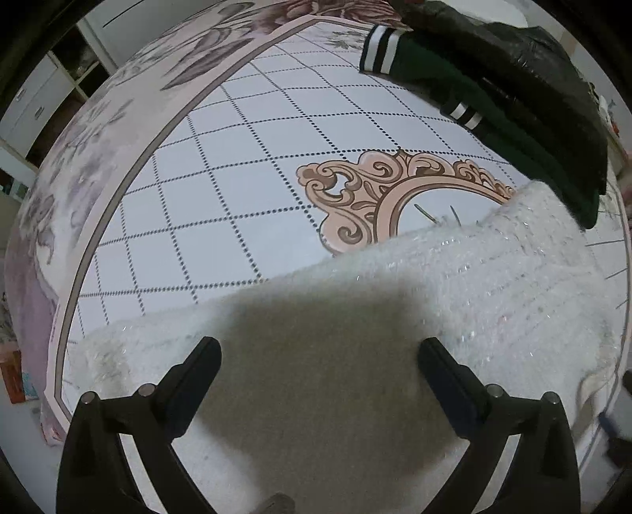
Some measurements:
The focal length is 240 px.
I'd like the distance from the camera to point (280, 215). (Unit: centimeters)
It's about 19.5 cm away.

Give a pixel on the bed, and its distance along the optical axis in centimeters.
(245, 198), 20.0 cm

